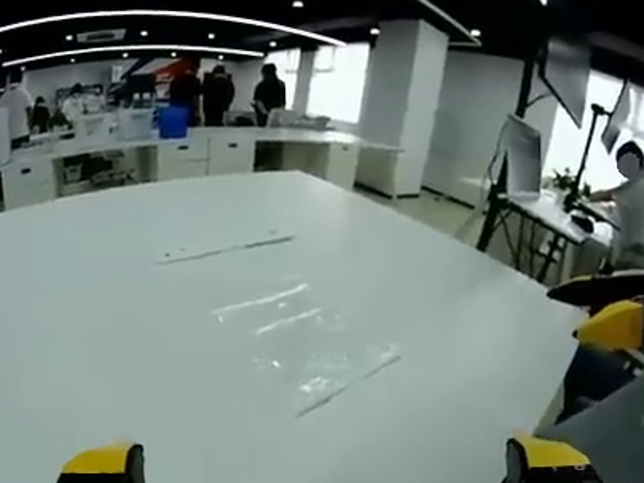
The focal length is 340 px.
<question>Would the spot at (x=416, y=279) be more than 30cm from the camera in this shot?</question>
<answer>Yes</answer>
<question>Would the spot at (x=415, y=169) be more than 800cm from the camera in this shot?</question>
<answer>No</answer>
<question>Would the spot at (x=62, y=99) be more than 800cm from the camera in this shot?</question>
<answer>No</answer>
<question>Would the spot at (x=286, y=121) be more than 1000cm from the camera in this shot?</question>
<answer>No</answer>
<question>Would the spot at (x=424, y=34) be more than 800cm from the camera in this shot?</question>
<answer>No</answer>
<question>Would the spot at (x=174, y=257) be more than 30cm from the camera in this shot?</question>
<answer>Yes</answer>
